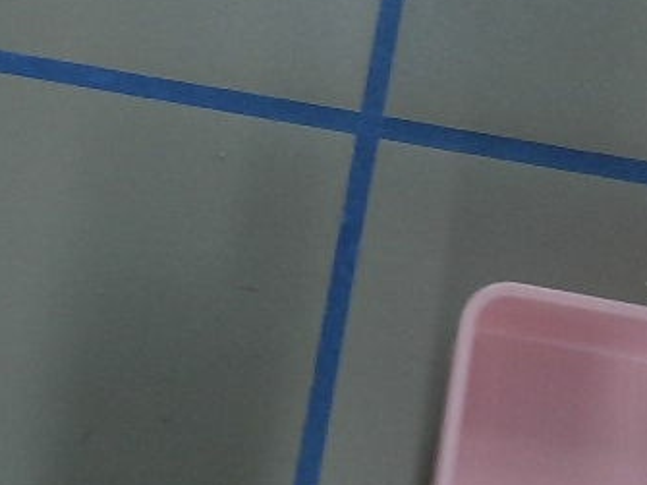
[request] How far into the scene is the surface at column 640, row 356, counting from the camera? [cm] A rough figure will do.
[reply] 37 cm
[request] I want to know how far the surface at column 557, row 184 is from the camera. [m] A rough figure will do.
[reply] 0.38 m
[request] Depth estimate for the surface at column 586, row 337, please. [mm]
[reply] 357 mm
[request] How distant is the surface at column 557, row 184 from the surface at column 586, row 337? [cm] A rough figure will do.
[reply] 7 cm
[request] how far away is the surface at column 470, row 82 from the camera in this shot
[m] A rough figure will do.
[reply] 0.39 m
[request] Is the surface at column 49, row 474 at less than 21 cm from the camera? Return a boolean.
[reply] false
